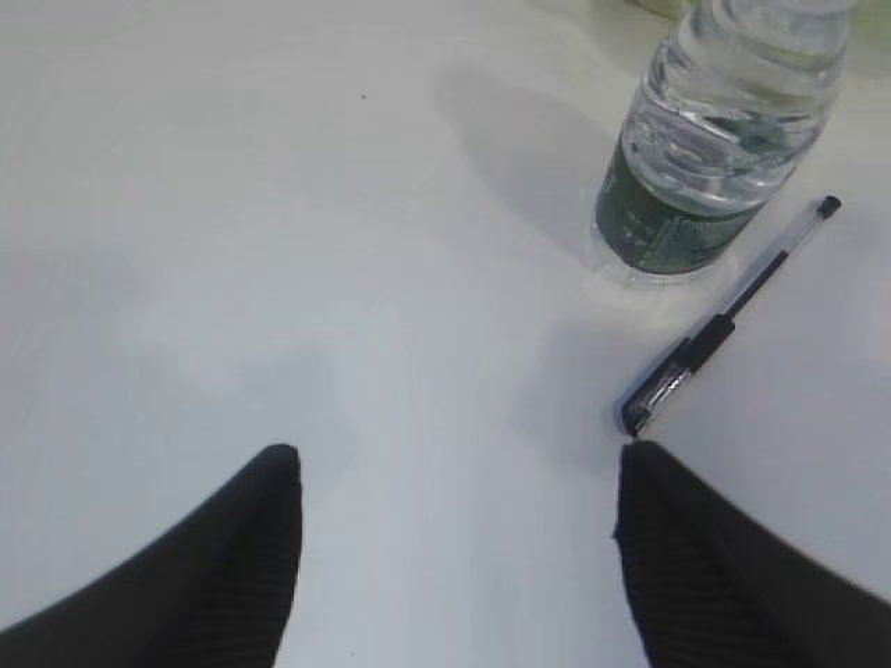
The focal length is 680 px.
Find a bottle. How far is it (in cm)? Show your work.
Location: (738, 91)
Edge pixels: (637, 89), (801, 159)
Size in the image = sqrt((801 - 637)**2 + (159 - 89)**2) = 178 px
Physical size ~ 5.6 cm
Distance = focal length * physical size / size in the image = 680 * 5.6 / 178 = 21.4 cm
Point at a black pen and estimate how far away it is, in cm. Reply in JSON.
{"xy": [685, 361], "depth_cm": 30.0}
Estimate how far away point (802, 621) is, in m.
0.07
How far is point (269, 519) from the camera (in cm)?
10.1
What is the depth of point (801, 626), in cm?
6.7
